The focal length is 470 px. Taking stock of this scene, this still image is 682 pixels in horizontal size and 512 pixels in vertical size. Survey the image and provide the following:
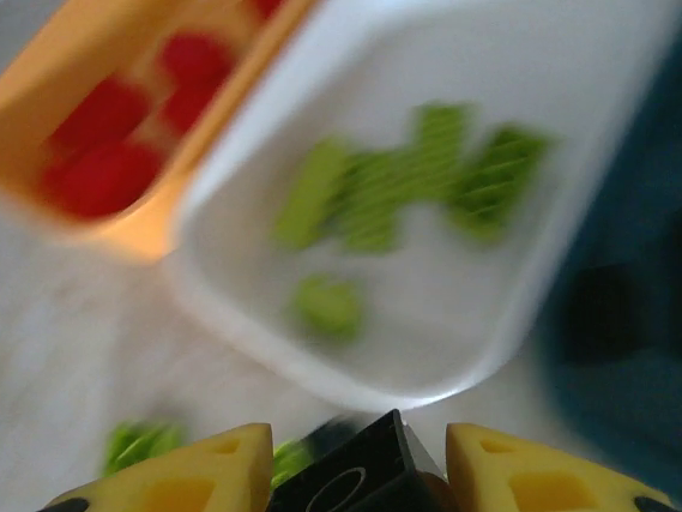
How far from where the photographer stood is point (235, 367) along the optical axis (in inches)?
10.23

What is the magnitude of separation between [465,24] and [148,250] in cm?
23.9

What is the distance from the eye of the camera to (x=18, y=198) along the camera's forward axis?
10.71 inches

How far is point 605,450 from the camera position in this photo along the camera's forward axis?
0.202 metres

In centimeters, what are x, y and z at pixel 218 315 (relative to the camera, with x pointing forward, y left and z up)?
(27.5, 7.1, -3.5)

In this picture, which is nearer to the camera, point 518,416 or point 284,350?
point 518,416

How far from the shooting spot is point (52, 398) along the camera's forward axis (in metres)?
0.277

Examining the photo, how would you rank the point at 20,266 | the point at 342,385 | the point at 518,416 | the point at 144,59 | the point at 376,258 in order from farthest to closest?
the point at 144,59 → the point at 20,266 → the point at 376,258 → the point at 342,385 → the point at 518,416

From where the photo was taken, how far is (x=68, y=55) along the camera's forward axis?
0.327m

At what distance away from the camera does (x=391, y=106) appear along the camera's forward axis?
0.993 ft

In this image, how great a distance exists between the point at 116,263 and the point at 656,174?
1.055ft

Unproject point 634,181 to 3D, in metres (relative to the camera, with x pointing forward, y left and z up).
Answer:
(0.247, -0.156, 0.039)

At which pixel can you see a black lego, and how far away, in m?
(350, 494), 0.070 m

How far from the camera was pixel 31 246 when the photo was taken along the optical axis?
328 millimetres

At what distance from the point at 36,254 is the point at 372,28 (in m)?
0.271

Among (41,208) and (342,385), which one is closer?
(342,385)

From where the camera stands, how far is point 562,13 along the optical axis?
25.9 centimetres
